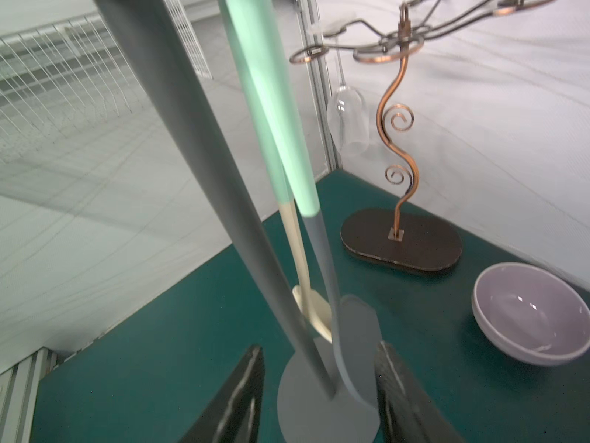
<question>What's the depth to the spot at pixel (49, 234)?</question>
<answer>Estimated at 44.3 cm.</answer>
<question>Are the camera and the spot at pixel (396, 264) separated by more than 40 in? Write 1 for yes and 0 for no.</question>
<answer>0</answer>
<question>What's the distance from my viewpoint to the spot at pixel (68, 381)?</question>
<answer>Depth: 46.1 cm.</answer>
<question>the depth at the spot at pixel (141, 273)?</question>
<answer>55.1 cm or so.</answer>
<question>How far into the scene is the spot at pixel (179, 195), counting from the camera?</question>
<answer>Somewhere near 52.6 cm.</answer>
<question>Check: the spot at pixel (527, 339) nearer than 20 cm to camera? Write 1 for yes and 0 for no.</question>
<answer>0</answer>
